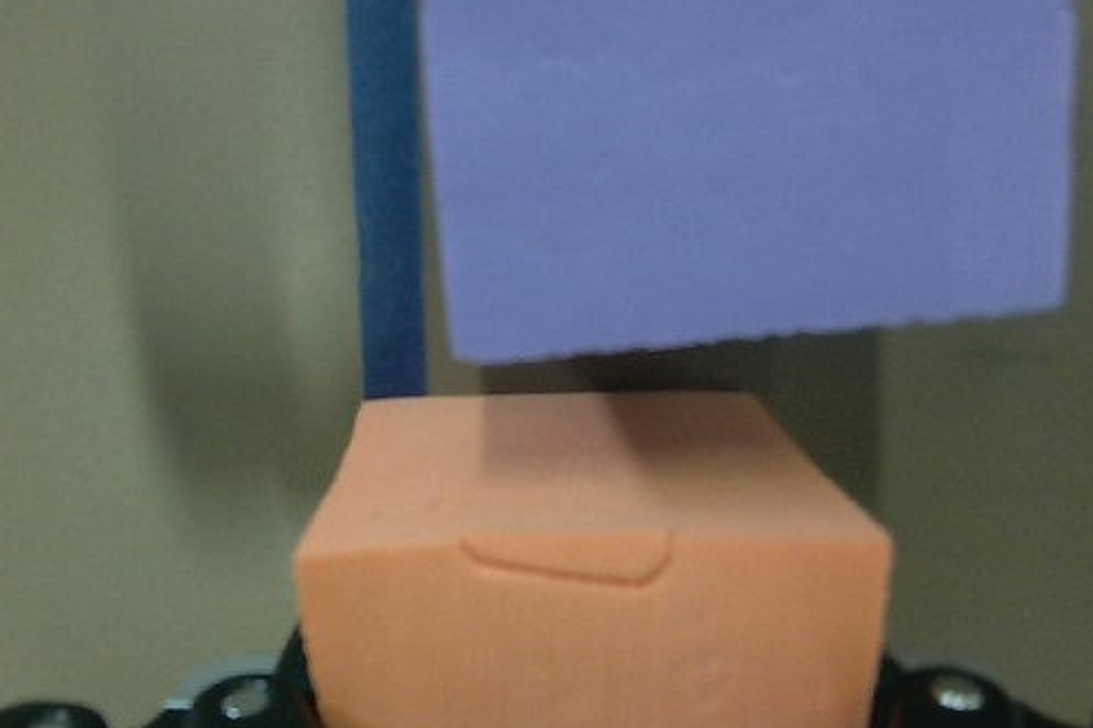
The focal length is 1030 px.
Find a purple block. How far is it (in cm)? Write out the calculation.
Position in the image: (751, 60)
Endpoints: (427, 91), (1072, 91)
Size in pixels = 1072 − 427 = 645 px
Real size ≈ 5.8 cm
Depth = focal length × real size ÷ size in pixels = 1030 × 5.8 ÷ 645 = 9.3 cm
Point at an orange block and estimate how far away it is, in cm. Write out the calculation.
Position in the image: (594, 612)
Endpoints: (306, 634), (880, 634)
Size in pixels = 880 − 306 = 574 px
Real size ≈ 5.9 cm
Depth = focal length × real size ÷ size in pixels = 1030 × 5.9 ÷ 574 = 10.6 cm
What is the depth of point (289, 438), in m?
0.166
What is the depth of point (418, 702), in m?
0.107
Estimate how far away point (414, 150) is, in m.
0.156
